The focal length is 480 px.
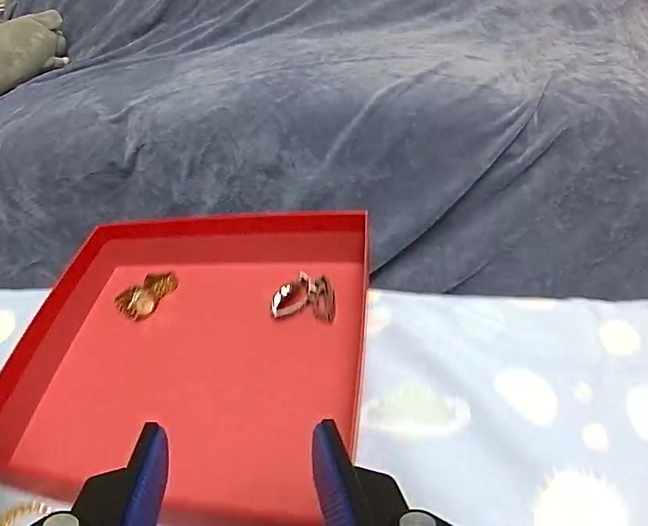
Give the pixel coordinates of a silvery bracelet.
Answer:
[305,297]

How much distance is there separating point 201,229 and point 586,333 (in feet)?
1.058

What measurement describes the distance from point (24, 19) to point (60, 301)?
1.143 m

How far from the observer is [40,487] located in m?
0.228

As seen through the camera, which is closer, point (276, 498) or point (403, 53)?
point (276, 498)

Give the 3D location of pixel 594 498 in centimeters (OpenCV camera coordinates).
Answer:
(16.8, 13.2, 23.0)

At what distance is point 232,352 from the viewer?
0.338m

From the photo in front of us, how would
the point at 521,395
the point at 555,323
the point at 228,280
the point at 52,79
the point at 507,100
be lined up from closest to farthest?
the point at 521,395, the point at 555,323, the point at 228,280, the point at 507,100, the point at 52,79

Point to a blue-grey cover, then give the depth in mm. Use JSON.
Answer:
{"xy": [356, 57], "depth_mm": 813}

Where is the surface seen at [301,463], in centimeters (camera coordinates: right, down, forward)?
(-1.1, 11.7, 26.6)

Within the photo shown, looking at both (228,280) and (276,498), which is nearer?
(276,498)

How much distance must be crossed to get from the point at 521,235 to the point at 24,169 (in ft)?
3.097

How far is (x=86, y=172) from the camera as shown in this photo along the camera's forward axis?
0.829 metres

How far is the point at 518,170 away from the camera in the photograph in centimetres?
73.0

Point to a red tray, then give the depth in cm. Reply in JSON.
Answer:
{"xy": [18, 383], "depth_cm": 28.7}

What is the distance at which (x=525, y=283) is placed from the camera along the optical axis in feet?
2.559

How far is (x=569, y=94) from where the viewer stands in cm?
70.7

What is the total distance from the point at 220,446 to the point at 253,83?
2.163 feet

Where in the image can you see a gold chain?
(148, 294)

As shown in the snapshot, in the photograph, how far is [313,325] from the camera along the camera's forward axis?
35.1cm

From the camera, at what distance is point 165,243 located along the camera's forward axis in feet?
1.333
